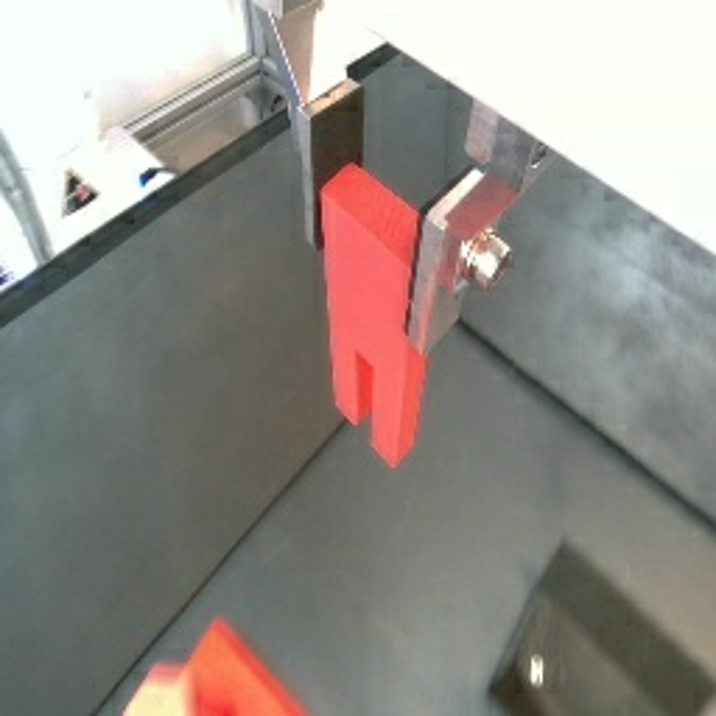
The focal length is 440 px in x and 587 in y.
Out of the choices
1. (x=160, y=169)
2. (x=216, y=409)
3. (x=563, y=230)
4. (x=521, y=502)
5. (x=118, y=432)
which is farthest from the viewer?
(x=160, y=169)

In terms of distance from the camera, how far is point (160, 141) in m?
0.745

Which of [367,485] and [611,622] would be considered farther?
[367,485]

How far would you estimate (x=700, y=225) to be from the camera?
6.3 centimetres

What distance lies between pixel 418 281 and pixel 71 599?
1.077 ft

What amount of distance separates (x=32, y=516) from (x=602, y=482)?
47.9cm

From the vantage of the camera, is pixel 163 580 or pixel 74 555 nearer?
pixel 74 555

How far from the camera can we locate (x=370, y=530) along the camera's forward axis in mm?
396

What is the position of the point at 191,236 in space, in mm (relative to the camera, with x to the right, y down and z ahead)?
(-130, -77, 361)

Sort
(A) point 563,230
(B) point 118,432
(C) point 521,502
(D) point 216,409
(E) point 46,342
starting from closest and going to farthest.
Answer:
(E) point 46,342, (B) point 118,432, (D) point 216,409, (C) point 521,502, (A) point 563,230

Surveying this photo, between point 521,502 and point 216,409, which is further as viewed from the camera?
point 521,502

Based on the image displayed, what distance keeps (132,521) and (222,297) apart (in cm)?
15.1

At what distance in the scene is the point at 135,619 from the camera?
338 mm

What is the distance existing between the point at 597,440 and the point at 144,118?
0.758m

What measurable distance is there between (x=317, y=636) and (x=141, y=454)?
0.177 metres

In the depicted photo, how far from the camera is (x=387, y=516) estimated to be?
1.321 feet

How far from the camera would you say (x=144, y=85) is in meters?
0.789

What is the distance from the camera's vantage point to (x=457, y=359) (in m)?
0.491

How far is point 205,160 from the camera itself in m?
0.375

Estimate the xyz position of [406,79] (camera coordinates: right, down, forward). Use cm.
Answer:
(6.4, -23.7, 48.8)

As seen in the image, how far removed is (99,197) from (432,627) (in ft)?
1.483

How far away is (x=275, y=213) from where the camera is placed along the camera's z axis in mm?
401

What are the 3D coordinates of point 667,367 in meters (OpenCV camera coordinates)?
(0.300, 0.005, 0.410)
